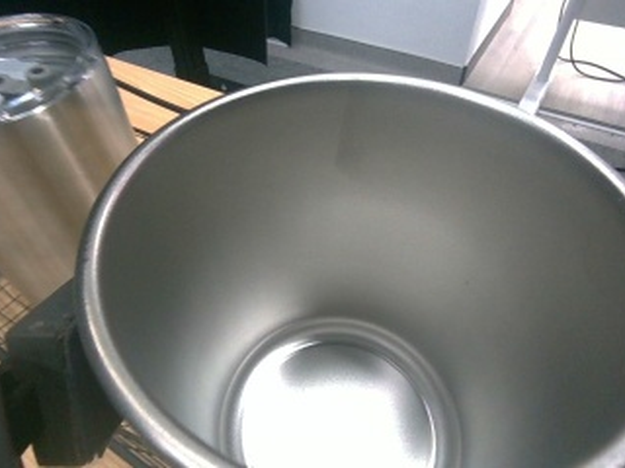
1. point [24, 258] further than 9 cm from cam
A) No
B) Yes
B) Yes
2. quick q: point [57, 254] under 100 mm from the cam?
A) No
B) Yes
A) No
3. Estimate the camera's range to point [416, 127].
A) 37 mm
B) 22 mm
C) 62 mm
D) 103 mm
D) 103 mm
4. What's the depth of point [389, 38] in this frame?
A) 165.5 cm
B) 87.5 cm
A) 165.5 cm
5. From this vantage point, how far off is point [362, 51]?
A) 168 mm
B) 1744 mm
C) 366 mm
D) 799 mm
B) 1744 mm
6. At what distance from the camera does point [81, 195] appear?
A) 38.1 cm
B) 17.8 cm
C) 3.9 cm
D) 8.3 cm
B) 17.8 cm
